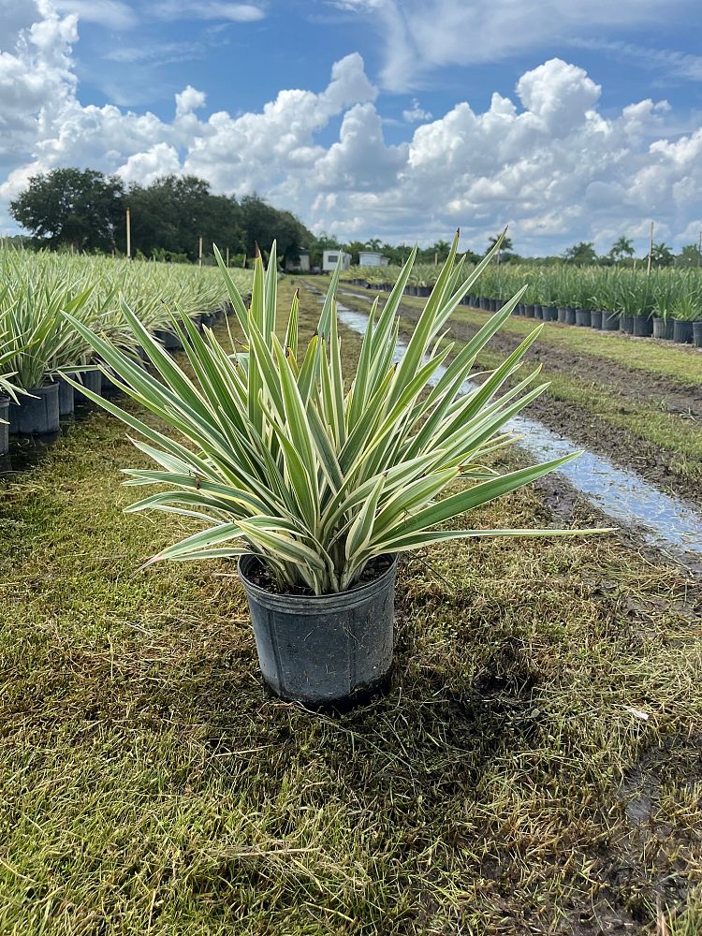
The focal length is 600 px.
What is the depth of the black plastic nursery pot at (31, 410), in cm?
303.7
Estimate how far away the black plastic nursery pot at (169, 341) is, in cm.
593.8
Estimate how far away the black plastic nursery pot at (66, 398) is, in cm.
352.7
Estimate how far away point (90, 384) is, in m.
3.853
